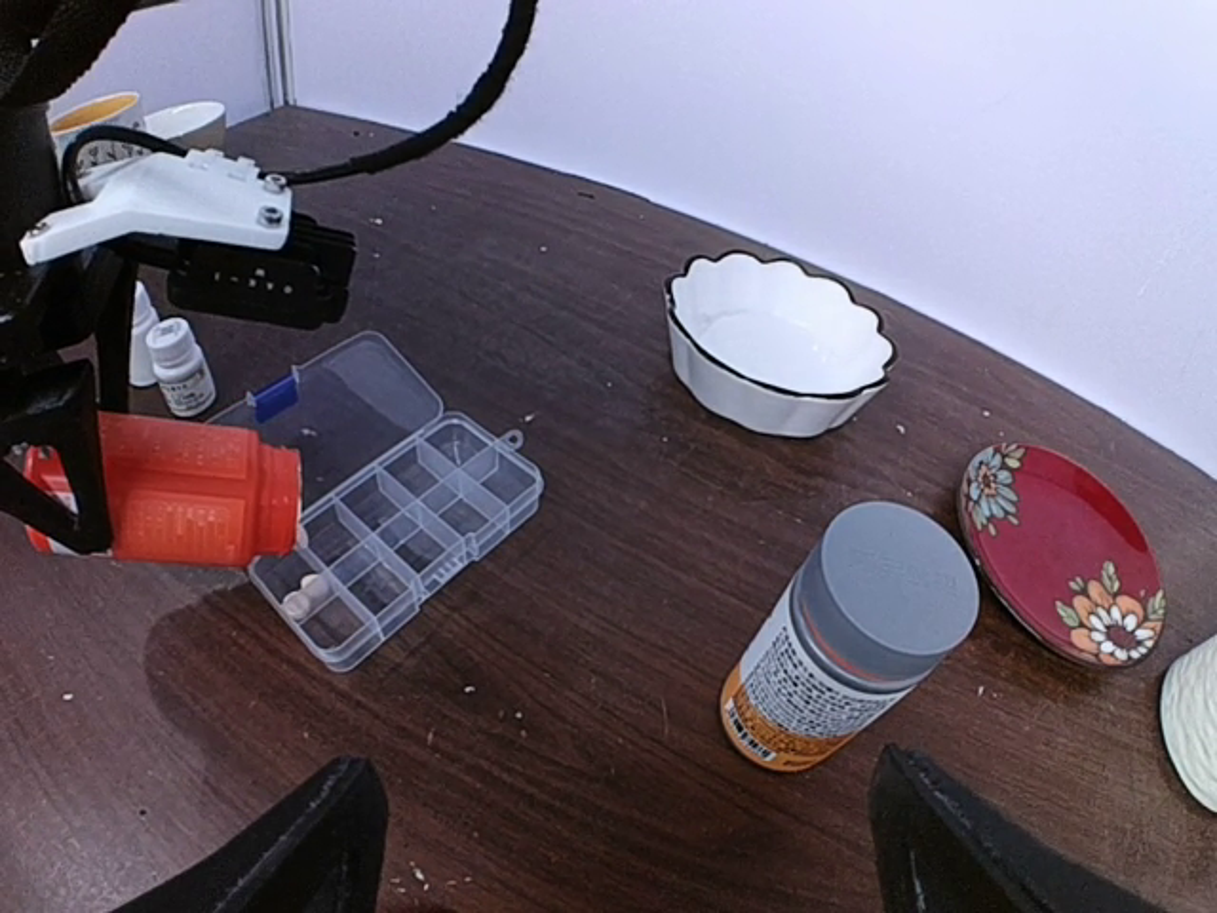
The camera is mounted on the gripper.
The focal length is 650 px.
Reading the picture downward from its upper edge, which comes last, the mug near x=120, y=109 or the orange bottle near x=200, y=493? Answer: The orange bottle.
A gripper starting at the camera moves straight at a fixed speed. Which of the orange bottle near x=200, y=493 or the mug takes more time to reach? Answer: The mug.
Turned upside down by a half turn, would the image show the red dish near x=1062, y=552 in its right half? Answer: No.
If this image were displayed mirrored, would the mug show up on the left or right half? Answer: Right.
